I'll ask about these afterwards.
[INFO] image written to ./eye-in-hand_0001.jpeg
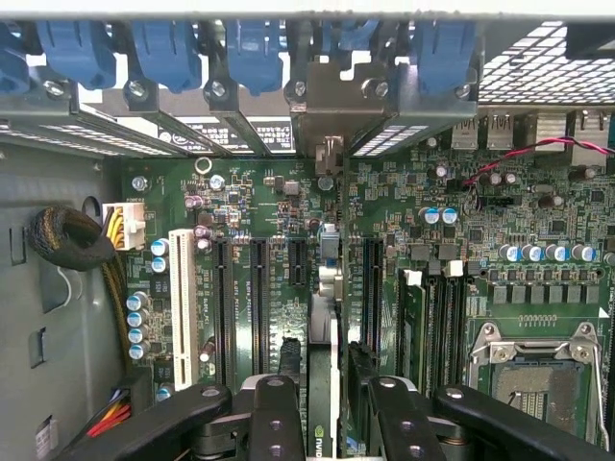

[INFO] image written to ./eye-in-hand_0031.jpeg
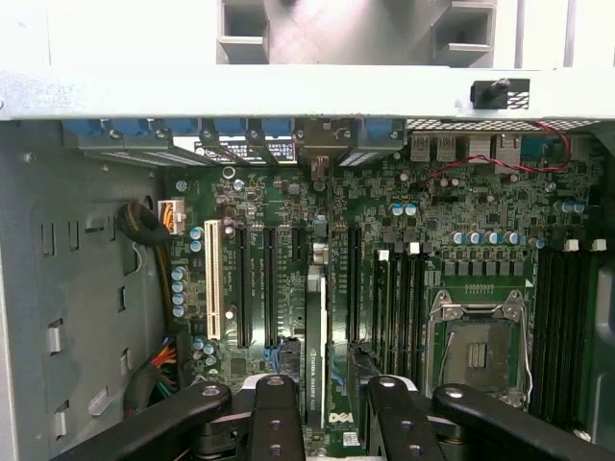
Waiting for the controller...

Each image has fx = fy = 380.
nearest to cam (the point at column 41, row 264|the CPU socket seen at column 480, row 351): point at column 41, row 264
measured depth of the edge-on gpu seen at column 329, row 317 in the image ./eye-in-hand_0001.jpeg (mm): 143
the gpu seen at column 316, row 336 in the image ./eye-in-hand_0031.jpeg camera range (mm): 208
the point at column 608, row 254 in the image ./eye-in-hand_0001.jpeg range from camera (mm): 208
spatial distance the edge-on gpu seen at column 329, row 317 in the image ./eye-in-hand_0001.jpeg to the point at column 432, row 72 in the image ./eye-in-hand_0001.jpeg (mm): 92
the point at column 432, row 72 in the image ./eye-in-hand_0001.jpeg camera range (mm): 84
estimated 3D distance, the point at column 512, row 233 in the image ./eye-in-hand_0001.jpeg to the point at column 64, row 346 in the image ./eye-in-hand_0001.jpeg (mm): 231
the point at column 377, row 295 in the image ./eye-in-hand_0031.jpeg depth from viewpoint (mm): 281
